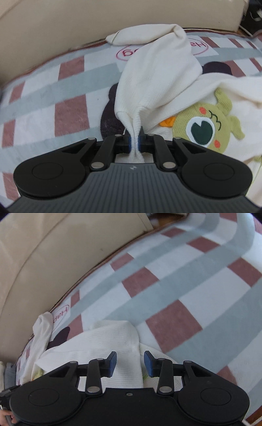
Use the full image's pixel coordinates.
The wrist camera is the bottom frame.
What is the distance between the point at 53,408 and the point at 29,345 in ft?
2.084

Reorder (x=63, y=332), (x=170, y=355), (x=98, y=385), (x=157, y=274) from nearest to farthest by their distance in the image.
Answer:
(x=98, y=385) → (x=170, y=355) → (x=157, y=274) → (x=63, y=332)

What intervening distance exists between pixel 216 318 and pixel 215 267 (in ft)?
0.357

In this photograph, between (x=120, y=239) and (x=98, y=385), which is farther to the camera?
(x=120, y=239)

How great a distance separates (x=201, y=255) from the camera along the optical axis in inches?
7.38

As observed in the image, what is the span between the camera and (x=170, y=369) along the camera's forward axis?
0.256 ft

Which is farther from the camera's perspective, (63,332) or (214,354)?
(63,332)

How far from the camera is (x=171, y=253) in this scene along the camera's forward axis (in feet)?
0.755

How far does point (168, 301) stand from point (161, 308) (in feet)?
0.057

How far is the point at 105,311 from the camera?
0.245m

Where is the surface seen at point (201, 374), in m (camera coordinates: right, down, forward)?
(0.053, 0.034, 0.072)

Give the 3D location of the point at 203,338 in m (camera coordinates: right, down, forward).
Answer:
(0.099, 0.015, 0.137)

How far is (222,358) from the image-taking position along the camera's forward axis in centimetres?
11.3

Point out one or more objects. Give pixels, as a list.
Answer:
- white waffle-knit garment [105,344]

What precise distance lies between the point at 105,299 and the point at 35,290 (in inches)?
12.97

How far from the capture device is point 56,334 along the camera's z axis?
0.320 m

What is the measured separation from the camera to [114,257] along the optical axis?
34.0 cm

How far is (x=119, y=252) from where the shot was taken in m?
0.342
